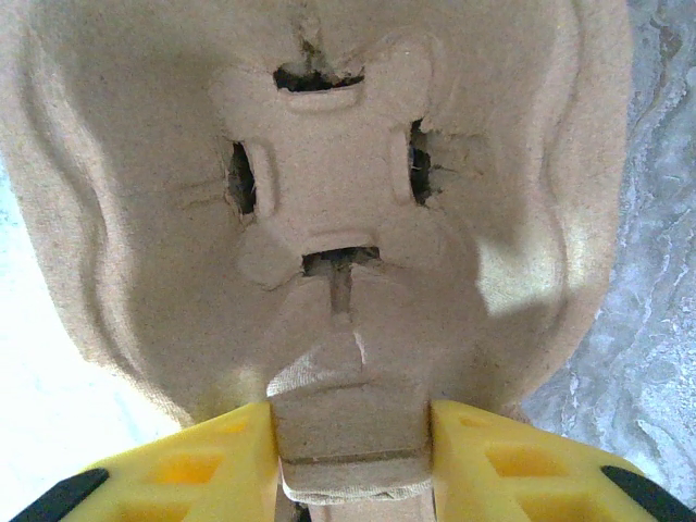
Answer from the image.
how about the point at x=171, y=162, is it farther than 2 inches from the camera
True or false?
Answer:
True.
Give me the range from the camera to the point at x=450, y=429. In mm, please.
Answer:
Around 76 millimetres.
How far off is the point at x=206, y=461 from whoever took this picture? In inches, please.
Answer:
Around 2.8 inches.
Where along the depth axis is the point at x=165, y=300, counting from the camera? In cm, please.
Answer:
Around 9.5 centimetres.
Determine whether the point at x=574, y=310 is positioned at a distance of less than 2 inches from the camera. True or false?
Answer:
False.
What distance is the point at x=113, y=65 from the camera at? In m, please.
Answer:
Around 0.081 metres.
